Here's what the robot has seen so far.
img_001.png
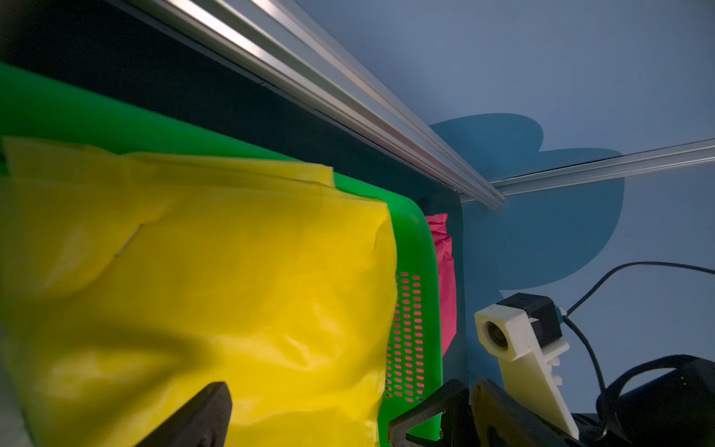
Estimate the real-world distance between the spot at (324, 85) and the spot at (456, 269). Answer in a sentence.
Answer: Measured point to point, the spot at (324, 85) and the spot at (456, 269) are 54.7 centimetres apart.
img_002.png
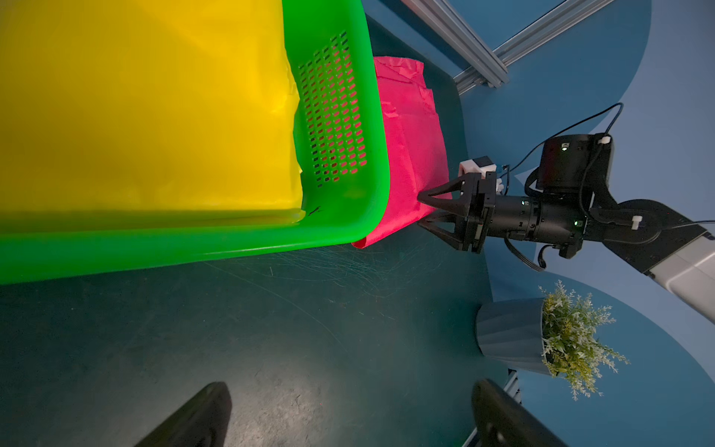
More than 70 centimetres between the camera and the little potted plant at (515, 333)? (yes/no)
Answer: No.
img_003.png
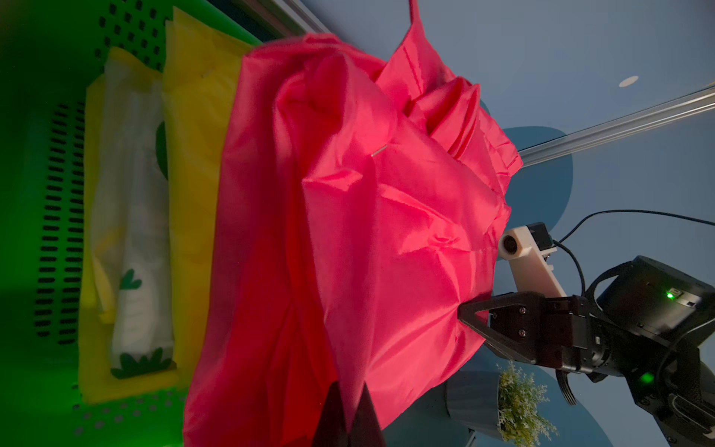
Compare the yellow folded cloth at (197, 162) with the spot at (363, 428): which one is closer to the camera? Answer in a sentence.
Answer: Of the yellow folded cloth at (197, 162) and the spot at (363, 428), the shallower in depth is the spot at (363, 428).
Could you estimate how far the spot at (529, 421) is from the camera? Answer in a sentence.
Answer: The depth of the spot at (529, 421) is 51.5 centimetres.
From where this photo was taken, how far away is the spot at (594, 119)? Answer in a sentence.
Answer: The picture puts the spot at (594, 119) at a depth of 56.1 centimetres.
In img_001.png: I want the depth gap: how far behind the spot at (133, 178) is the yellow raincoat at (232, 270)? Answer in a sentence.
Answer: How much farther the yellow raincoat at (232, 270) is than the spot at (133, 178) from the camera: 2.7 centimetres.
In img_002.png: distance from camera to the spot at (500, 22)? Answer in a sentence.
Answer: The range from the camera to the spot at (500, 22) is 50.7 centimetres.
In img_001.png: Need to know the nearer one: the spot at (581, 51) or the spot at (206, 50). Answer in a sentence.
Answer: For the spot at (581, 51) versus the spot at (206, 50), closer to the camera is the spot at (206, 50).
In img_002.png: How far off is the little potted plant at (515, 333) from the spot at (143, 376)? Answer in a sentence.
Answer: Going straight from the spot at (143, 376) to the little potted plant at (515, 333) covers 52.3 centimetres.
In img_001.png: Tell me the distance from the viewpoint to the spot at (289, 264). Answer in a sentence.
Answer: The z-distance from the camera to the spot at (289, 264) is 13.6 centimetres.
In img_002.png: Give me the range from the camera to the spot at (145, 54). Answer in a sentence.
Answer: The range from the camera to the spot at (145, 54) is 13.9 centimetres.
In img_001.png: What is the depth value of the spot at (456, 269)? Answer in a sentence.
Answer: The range from the camera to the spot at (456, 269) is 61.8 centimetres.
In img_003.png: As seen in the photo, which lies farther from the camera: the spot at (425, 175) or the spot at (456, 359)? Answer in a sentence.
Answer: Between the spot at (425, 175) and the spot at (456, 359), the more distant from the lens is the spot at (456, 359).
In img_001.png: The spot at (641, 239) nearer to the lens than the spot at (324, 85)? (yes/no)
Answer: No.
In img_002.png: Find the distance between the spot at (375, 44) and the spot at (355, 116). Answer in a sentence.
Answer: Taking depth into account, the spot at (375, 44) and the spot at (355, 116) are 25.8 centimetres apart.
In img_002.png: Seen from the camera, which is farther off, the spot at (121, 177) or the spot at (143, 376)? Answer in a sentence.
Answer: Between the spot at (121, 177) and the spot at (143, 376), the more distant from the lens is the spot at (143, 376).
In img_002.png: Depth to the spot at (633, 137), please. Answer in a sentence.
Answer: The distance from the camera to the spot at (633, 137) is 45.7 centimetres.
